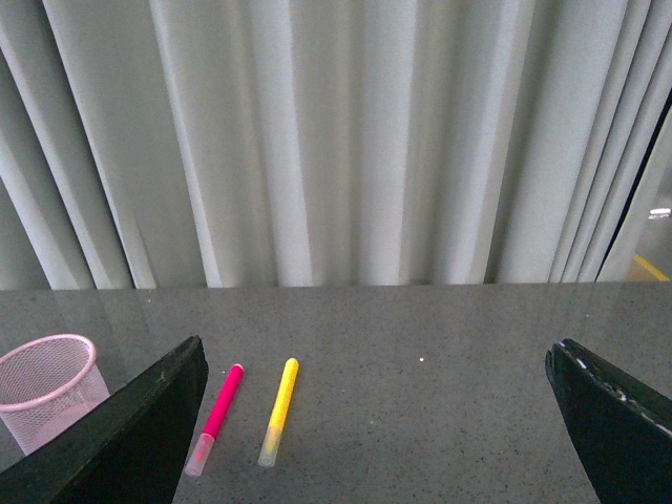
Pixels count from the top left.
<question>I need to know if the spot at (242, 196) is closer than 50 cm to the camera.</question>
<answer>Nope</answer>
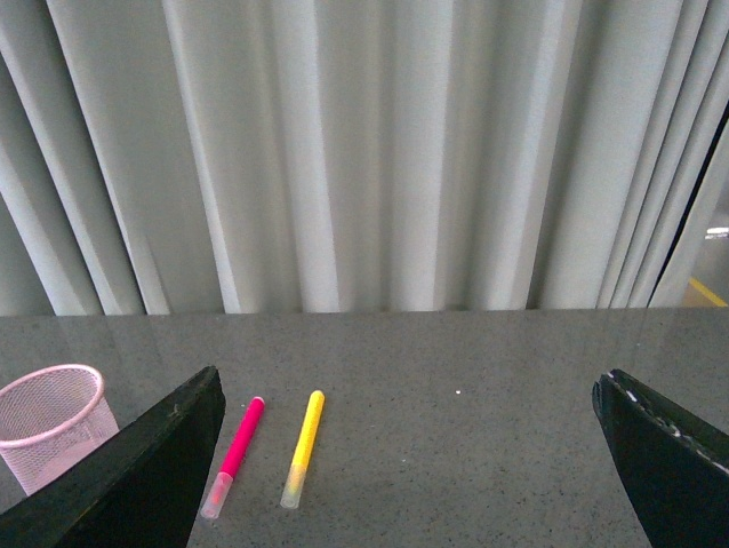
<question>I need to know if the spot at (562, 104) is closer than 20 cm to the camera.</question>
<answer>Nope</answer>
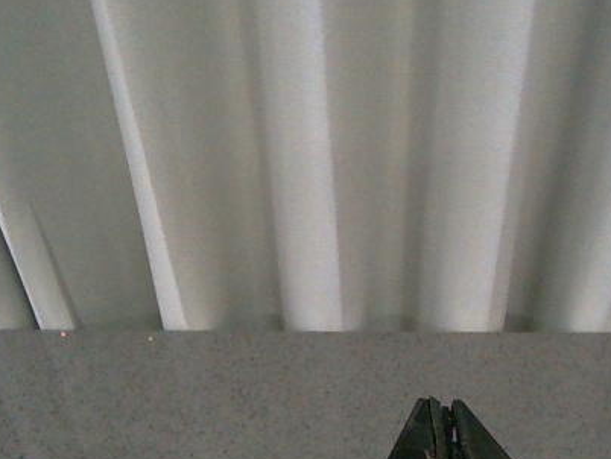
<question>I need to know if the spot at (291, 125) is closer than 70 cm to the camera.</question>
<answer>Yep</answer>
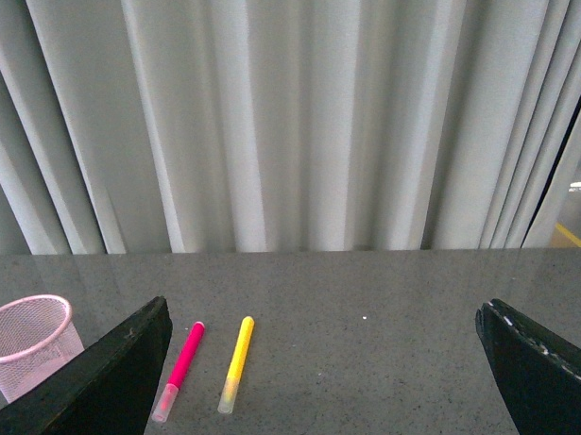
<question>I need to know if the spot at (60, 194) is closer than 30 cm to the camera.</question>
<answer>Nope</answer>
